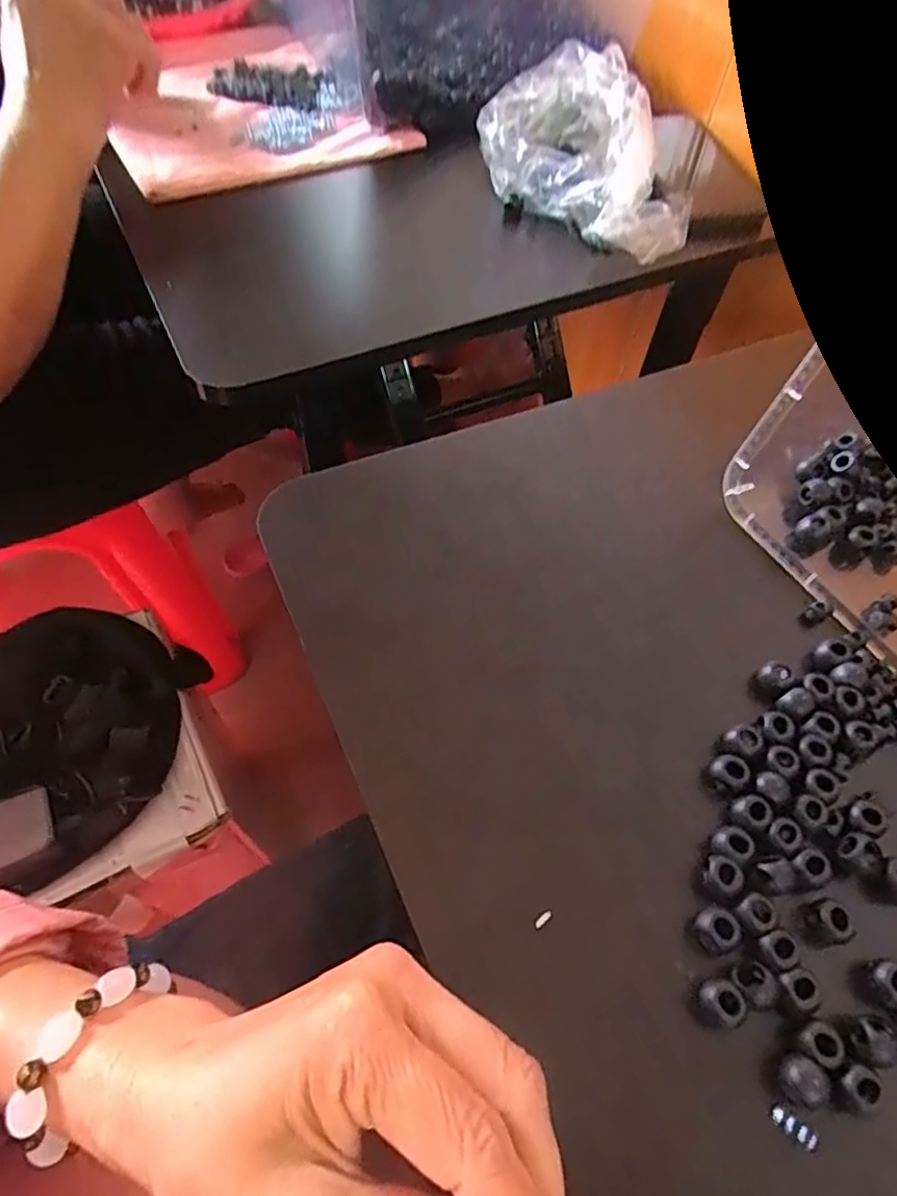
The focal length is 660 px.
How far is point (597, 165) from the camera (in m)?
0.462
